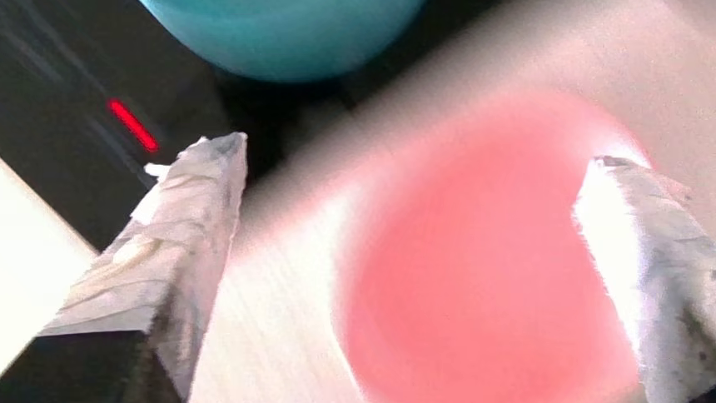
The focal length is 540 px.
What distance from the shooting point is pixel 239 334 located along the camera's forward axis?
325mm

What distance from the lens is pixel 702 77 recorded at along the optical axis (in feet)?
1.073

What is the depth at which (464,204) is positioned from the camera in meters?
0.325

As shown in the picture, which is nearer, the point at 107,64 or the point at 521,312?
the point at 107,64

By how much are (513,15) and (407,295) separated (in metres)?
0.174

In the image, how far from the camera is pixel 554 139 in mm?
319

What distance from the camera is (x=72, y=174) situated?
0.273 m

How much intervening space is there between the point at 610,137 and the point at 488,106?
8.4cm

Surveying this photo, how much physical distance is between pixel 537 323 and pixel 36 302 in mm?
296

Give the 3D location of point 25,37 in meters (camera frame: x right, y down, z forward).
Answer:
(-0.154, -0.076, 0.248)

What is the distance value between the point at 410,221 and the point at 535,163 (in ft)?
0.272

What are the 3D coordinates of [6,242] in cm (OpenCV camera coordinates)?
(-18.1, 2.1, 27.9)

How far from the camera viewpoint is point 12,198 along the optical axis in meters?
0.273

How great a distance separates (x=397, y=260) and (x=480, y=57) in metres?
0.127

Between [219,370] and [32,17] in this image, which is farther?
[219,370]

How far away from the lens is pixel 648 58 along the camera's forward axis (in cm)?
31.5

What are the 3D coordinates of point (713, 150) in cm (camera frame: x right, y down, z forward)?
(22.7, -3.3, 34.0)

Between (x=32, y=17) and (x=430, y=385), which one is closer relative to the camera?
(x=32, y=17)

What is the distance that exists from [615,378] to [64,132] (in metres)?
0.375

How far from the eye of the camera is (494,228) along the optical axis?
33.1 centimetres

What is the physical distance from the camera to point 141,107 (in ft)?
0.882
